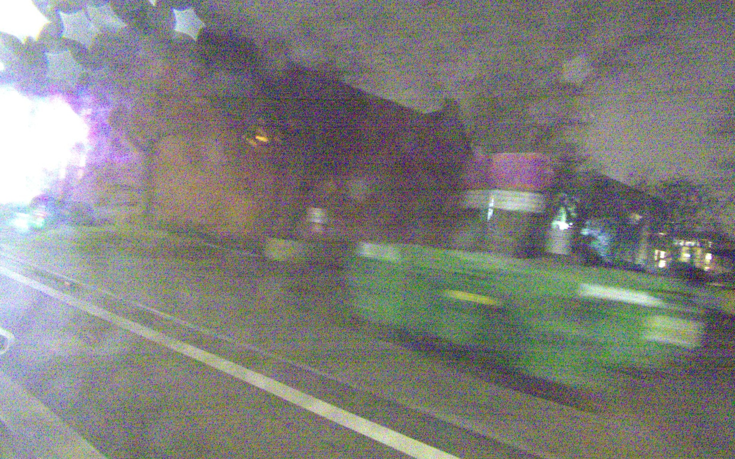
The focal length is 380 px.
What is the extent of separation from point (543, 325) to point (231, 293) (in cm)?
646

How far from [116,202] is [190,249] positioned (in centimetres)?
1256

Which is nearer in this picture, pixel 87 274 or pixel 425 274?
pixel 425 274

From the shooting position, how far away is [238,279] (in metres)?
10.4

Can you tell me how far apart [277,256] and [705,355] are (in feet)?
45.8

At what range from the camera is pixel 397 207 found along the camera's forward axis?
32858 millimetres

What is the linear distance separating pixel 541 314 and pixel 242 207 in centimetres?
2444

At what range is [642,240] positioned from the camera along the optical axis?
209 feet

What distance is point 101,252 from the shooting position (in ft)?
37.2

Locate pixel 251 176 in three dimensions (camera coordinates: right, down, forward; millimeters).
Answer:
(-8097, -4209, 26045)

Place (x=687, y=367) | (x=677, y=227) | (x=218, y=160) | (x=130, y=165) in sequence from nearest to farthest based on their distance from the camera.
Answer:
(x=687, y=367) < (x=130, y=165) < (x=218, y=160) < (x=677, y=227)

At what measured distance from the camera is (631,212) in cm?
5215

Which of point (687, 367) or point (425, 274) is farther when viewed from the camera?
point (687, 367)

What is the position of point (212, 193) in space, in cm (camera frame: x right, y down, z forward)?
(-1029, -293, 2478)

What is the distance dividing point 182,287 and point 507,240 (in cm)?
686

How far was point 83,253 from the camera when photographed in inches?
437

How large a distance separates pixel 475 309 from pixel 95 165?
24.2 meters

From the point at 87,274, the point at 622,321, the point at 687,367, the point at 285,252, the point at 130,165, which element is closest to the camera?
the point at 622,321

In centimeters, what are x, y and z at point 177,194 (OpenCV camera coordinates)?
(-1202, -272, 2371)

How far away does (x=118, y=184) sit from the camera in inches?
867

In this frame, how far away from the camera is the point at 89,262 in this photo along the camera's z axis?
10495 millimetres

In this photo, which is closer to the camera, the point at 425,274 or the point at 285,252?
the point at 425,274

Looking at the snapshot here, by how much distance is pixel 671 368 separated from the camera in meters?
6.04
